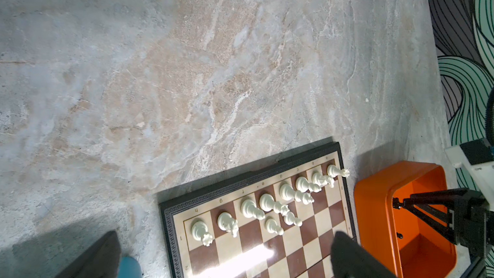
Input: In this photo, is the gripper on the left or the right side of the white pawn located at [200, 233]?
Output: right
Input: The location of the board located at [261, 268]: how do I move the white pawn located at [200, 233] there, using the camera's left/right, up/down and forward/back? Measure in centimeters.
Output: 7.2 to the right, then 6.3 down, then 4.2 forward
